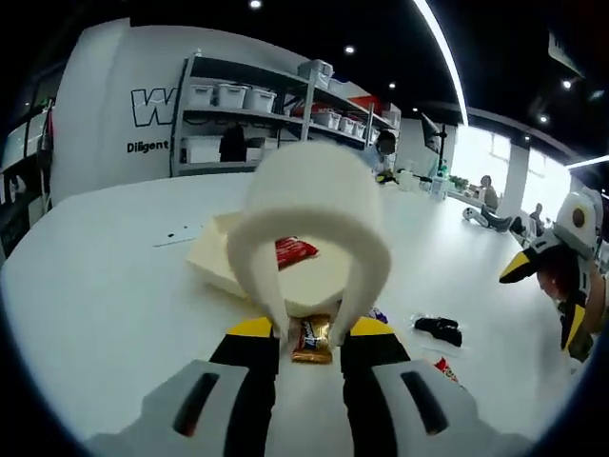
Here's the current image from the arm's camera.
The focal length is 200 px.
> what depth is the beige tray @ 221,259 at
202 mm
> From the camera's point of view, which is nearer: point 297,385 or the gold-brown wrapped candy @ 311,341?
Point 297,385
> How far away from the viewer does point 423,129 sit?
1533 mm
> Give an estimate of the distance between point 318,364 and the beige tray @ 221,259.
147 mm
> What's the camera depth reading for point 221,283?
146 mm
